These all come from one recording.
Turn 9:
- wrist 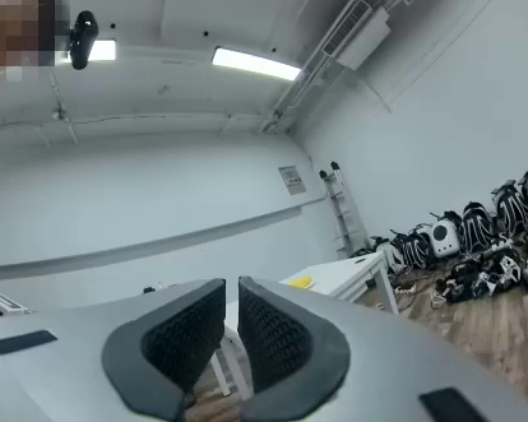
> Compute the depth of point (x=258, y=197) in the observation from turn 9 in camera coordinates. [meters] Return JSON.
{"value_m": 3.13}
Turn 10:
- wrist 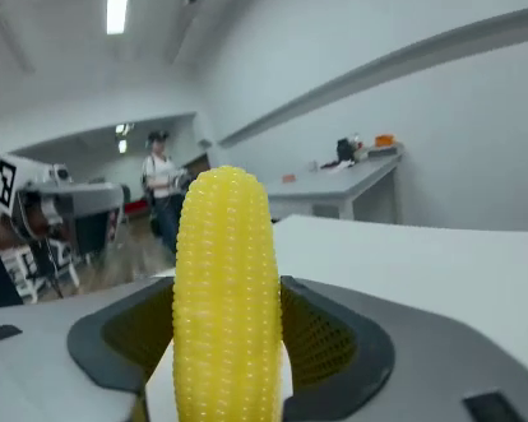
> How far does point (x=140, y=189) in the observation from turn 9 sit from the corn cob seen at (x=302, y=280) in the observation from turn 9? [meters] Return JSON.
{"value_m": 2.24}
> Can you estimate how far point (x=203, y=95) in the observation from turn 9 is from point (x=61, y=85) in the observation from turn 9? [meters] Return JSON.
{"value_m": 1.99}
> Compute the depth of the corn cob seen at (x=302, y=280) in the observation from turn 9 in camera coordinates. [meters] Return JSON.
{"value_m": 1.01}
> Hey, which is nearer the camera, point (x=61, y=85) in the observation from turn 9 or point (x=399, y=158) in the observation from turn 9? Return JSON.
{"value": "point (x=61, y=85) in the observation from turn 9"}
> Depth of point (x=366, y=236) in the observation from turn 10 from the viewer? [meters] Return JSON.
{"value_m": 0.42}
